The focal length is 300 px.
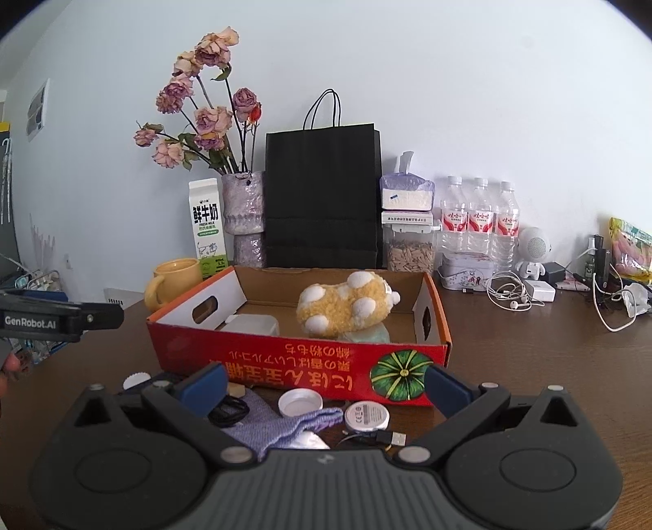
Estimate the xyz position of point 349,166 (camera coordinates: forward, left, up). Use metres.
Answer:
(0.578, -0.047, 0.258)

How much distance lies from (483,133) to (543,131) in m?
0.165

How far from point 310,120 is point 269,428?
27.35 inches

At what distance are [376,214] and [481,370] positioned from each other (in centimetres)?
37.6

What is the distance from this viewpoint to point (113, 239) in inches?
40.19

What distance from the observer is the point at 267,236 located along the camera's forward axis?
2.257 feet

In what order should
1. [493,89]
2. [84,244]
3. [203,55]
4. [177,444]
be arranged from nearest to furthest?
[177,444] < [203,55] < [493,89] < [84,244]

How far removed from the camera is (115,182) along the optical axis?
3.014 ft

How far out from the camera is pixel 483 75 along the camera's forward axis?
0.499m

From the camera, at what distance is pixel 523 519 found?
0.032 metres

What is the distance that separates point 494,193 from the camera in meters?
0.580

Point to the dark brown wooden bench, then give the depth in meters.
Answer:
[530, 359], 0.332 meters

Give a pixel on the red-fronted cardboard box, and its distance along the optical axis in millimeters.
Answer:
[294, 367], 283 millimeters

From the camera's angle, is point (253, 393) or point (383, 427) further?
point (253, 393)

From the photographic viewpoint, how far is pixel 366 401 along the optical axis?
10.95 inches

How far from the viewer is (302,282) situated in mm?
497

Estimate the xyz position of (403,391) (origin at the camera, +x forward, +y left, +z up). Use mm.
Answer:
(269, -72, -91)

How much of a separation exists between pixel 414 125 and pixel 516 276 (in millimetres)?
409

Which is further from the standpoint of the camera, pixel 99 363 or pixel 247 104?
pixel 247 104
